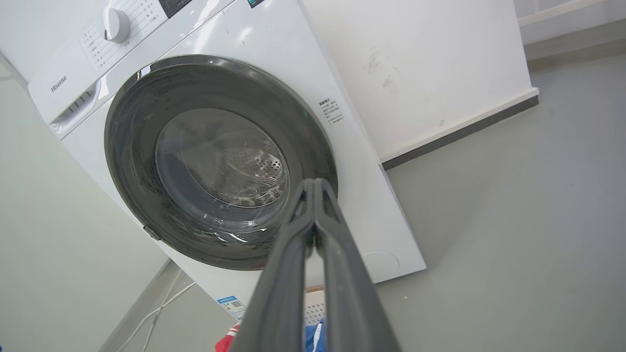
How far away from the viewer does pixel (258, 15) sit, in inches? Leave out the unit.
15.0
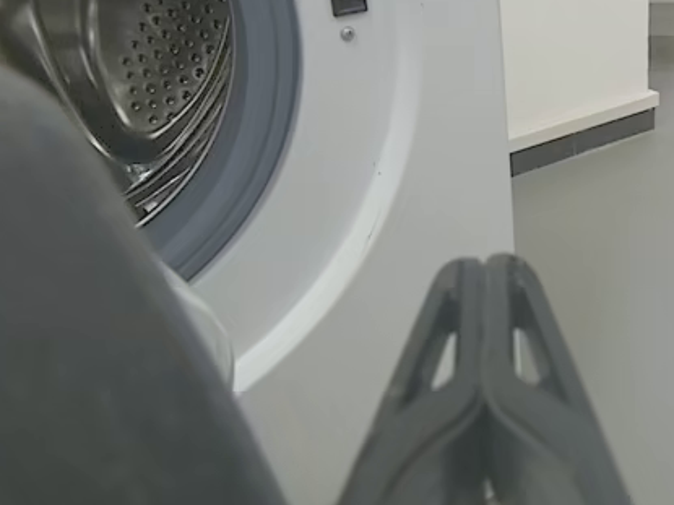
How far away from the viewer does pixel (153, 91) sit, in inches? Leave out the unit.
33.4
